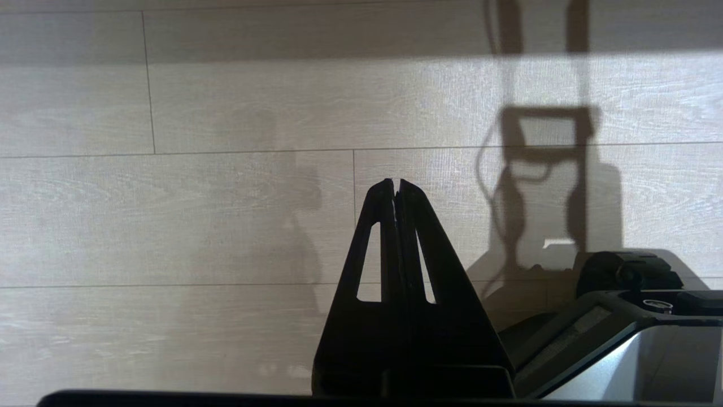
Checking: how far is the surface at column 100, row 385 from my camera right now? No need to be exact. 576 mm
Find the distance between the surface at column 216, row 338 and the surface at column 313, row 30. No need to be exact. 477 mm
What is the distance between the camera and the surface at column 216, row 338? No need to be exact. 565 mm
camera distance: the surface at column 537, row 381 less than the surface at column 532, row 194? yes
